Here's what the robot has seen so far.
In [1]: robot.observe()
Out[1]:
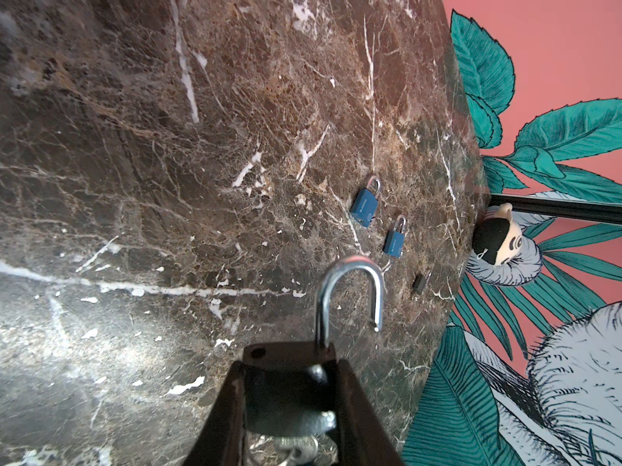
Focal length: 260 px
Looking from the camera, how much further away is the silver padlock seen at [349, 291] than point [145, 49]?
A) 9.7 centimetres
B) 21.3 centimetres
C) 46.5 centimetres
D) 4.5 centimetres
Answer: B) 21.3 centimetres
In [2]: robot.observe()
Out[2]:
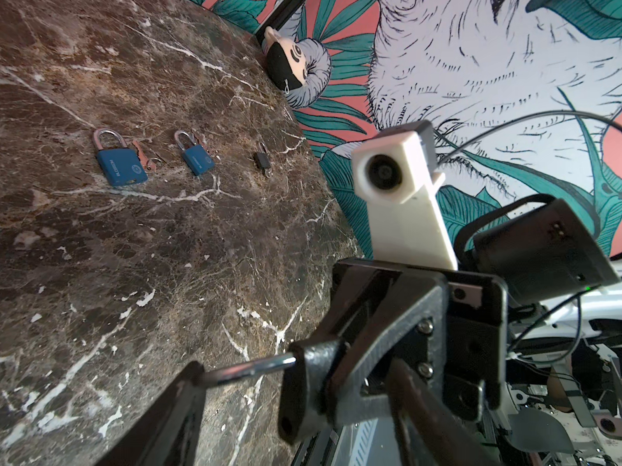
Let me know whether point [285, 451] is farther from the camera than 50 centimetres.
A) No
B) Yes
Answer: A) No
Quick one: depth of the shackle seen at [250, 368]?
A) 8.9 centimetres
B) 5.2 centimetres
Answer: A) 8.9 centimetres
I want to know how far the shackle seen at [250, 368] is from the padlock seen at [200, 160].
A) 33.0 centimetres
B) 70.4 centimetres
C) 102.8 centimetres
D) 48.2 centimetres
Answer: A) 33.0 centimetres
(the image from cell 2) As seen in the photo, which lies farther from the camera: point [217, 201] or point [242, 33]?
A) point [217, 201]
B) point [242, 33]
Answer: B) point [242, 33]
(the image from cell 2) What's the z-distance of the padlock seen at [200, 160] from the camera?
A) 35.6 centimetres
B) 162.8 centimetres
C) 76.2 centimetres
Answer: A) 35.6 centimetres
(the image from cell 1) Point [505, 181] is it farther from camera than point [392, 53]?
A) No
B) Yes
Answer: B) Yes
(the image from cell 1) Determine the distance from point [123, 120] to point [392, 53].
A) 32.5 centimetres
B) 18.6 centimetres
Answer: A) 32.5 centimetres
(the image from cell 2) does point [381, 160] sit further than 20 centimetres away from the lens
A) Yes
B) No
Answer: B) No
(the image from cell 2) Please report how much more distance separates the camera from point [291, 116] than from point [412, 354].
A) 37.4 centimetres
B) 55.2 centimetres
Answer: B) 55.2 centimetres
